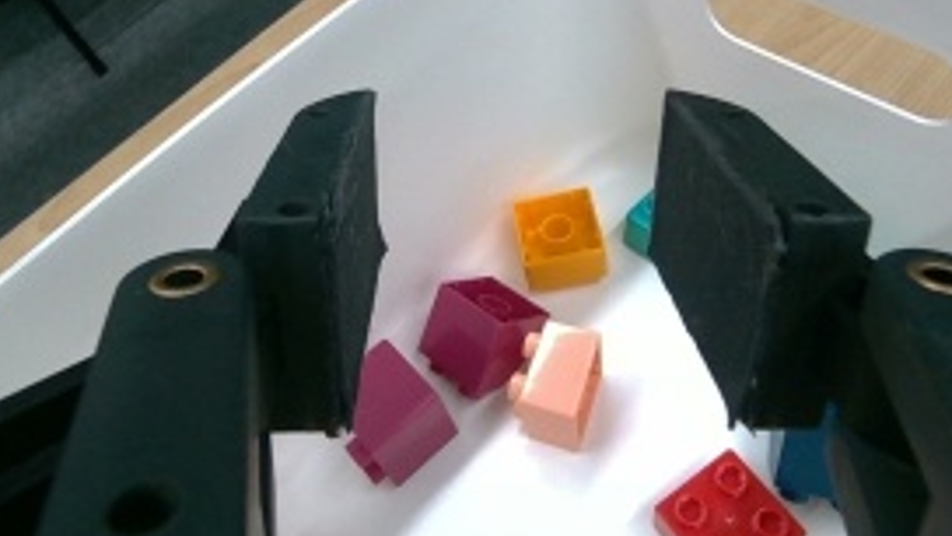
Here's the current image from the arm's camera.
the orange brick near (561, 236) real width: 1.3 inches.
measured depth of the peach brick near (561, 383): 9.7 inches.
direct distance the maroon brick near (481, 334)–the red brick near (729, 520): 3.8 inches.
